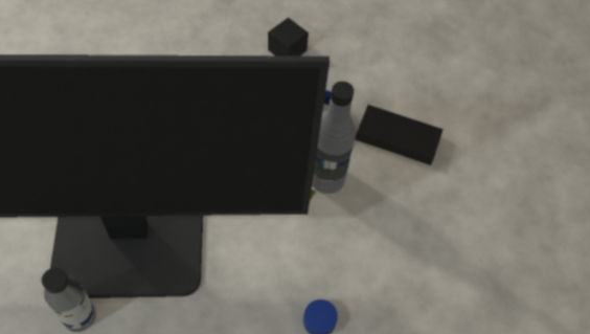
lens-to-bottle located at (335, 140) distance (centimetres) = 96.0
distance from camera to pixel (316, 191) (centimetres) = 108.5
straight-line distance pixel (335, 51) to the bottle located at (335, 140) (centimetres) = 33.1
